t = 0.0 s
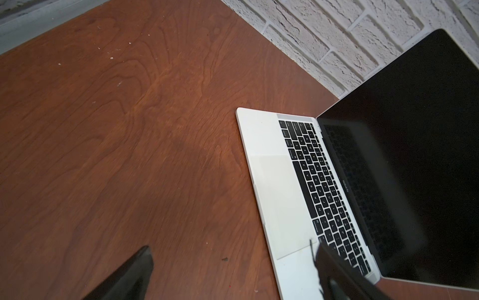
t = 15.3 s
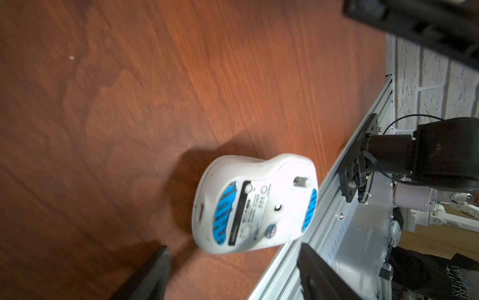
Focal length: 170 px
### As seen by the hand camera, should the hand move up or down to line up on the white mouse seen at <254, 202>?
Up.

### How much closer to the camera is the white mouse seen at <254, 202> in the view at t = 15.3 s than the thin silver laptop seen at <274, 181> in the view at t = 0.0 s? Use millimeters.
159 mm.

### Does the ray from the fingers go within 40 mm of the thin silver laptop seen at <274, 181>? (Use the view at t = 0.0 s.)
No.

